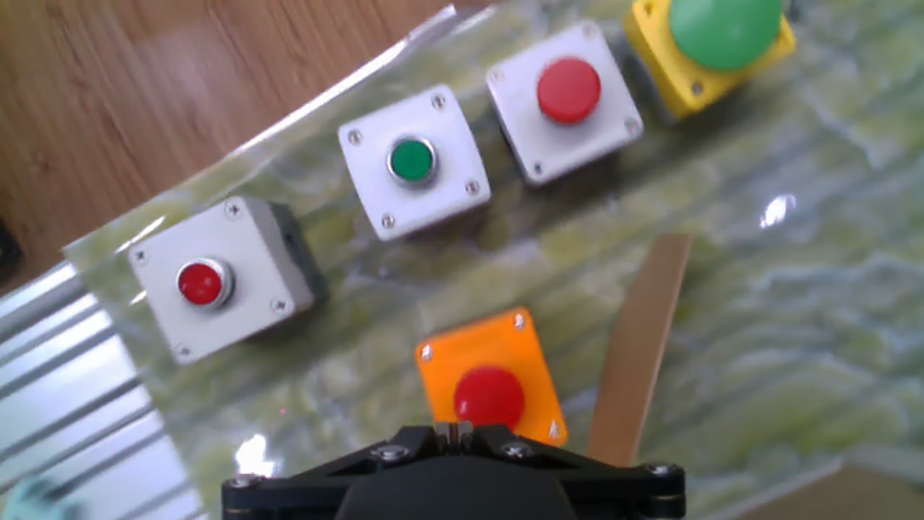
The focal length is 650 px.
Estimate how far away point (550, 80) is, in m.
0.347
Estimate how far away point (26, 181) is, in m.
1.362
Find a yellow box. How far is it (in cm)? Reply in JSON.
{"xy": [695, 85], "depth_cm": 37.2}
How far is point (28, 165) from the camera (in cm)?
136.2
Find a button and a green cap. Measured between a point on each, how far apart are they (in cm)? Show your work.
Button: pixel (569, 81), depth: about 34.7 cm
Green cap: pixel (724, 29), depth: about 35.3 cm
Offset across the image: about 8.9 cm
Depth offset = 35.3 - 34.7 = 0.6 cm
Straight-line distance = sqrt(offset across the image^2 + depth offset^2) = sqrt(8.9^2 + 0.6^2) = 8.9 cm
